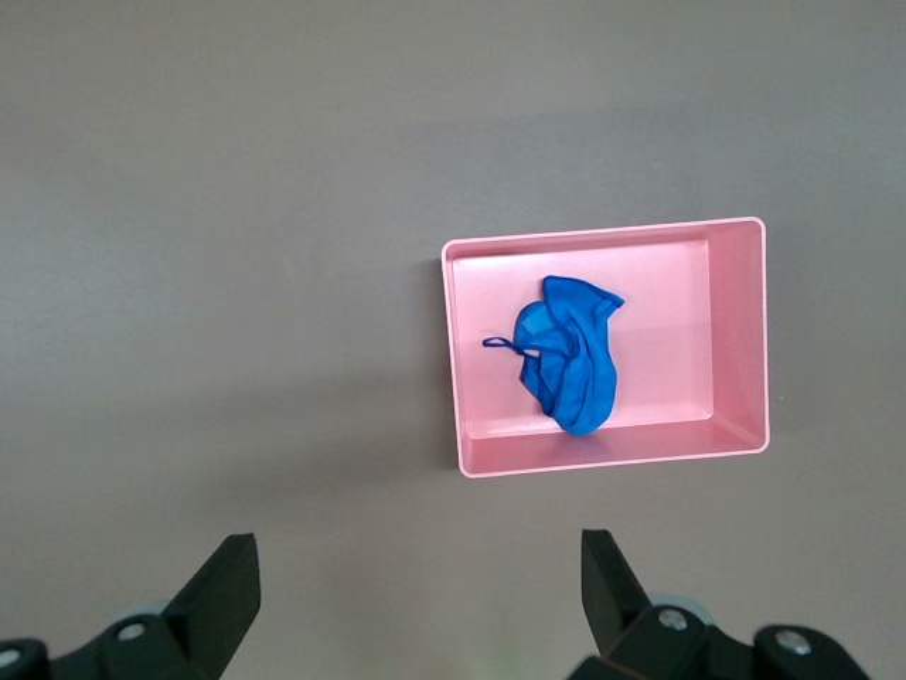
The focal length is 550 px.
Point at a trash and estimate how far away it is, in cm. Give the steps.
Pixel: (571, 356)
Edge pixels: (532, 394), (622, 299)
Size in pixels = sqrt((622 - 532)^2 + (394 - 299)^2) = 131 px
Actual size ≈ 14.7 cm
Depth = focal length * actual size / size in pixels = 550 * 14.7 / 131 = 61.7 cm
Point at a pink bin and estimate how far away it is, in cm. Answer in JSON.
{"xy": [469, 356], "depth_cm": 64.6}
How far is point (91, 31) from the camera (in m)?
0.60
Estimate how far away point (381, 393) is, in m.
0.65
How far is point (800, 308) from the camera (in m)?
0.64
